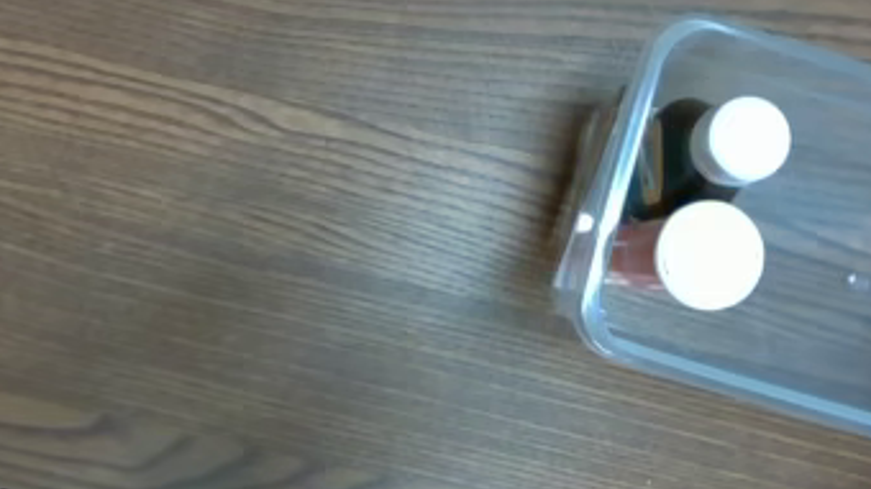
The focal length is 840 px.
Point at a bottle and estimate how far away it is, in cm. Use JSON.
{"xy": [710, 147], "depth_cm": 29.0}
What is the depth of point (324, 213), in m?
0.396
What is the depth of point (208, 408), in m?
0.390
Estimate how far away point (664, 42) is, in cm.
30.9
